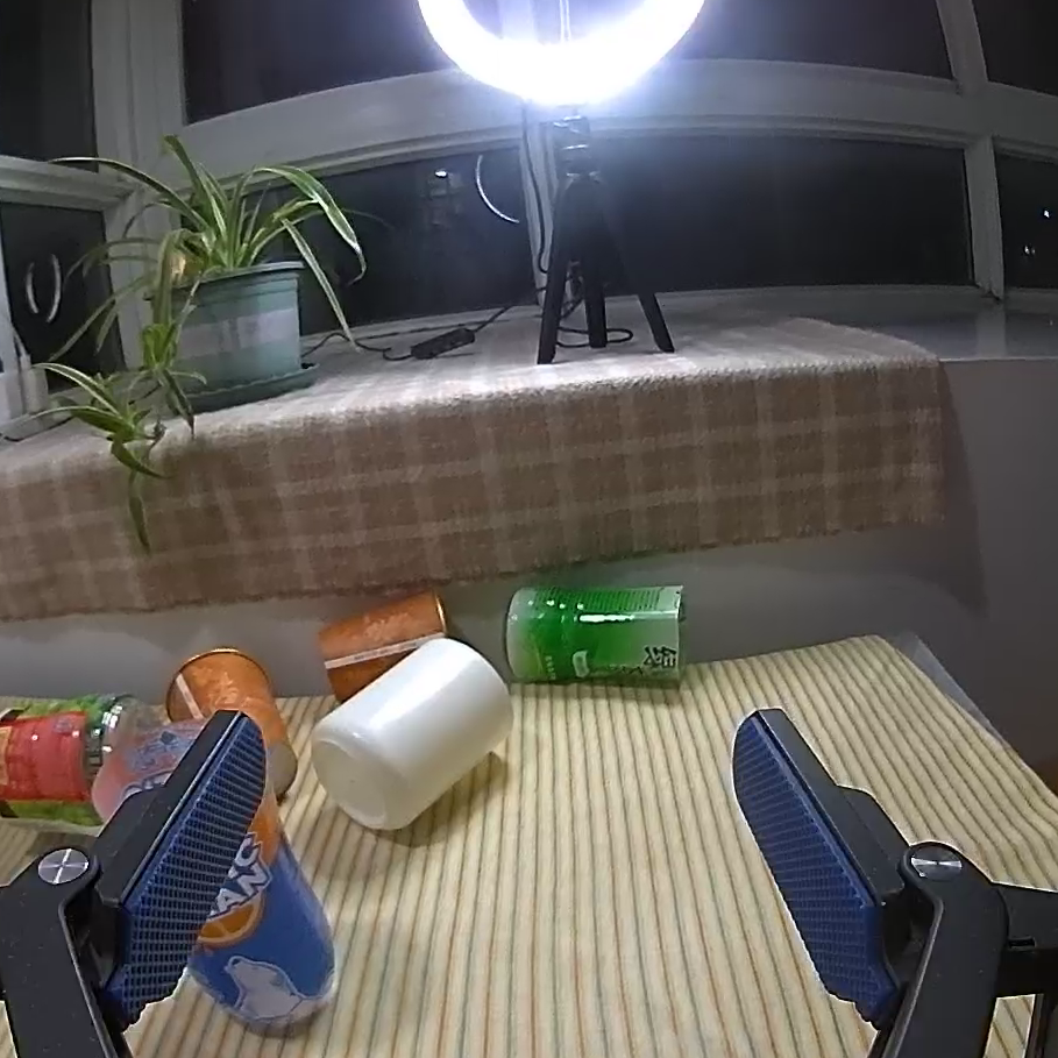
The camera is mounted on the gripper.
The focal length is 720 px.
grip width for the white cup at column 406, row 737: 0.066 m.
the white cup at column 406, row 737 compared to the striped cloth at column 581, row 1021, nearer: The striped cloth.
